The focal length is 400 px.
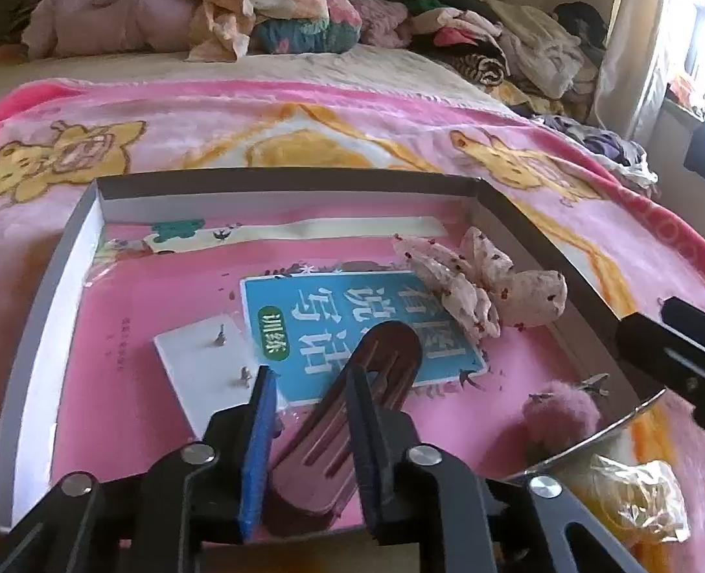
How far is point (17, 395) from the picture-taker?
0.345ft

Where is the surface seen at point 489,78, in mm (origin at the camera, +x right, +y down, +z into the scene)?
(556, -802, 1350)

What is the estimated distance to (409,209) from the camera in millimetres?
306

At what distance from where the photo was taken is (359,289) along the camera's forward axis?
23.0 centimetres

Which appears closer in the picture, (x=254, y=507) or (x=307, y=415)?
(x=254, y=507)

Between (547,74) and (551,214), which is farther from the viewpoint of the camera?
(547,74)

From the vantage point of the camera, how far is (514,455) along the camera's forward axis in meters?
0.17

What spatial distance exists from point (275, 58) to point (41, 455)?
1000mm

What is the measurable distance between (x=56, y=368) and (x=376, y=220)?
231 millimetres

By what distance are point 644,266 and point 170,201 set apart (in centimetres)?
45.2

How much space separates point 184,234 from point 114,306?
74 mm

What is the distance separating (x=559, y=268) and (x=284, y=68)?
0.76 m

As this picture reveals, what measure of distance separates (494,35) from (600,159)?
679 mm

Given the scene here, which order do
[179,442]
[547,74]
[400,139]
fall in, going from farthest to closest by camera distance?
[547,74], [400,139], [179,442]

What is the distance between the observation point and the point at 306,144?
0.39 m

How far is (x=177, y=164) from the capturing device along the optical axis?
1.059ft

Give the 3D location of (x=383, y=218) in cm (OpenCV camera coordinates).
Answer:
(2.4, -5.1, 29.7)

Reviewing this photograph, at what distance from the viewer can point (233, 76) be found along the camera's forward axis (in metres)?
0.68

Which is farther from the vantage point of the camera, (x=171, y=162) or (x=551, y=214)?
(x=551, y=214)

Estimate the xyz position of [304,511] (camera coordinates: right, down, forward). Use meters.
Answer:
(-0.014, 0.071, 0.112)

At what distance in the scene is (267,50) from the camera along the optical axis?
0.92 m

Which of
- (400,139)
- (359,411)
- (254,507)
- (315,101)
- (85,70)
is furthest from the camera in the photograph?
(85,70)

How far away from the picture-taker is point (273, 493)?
0.12 m
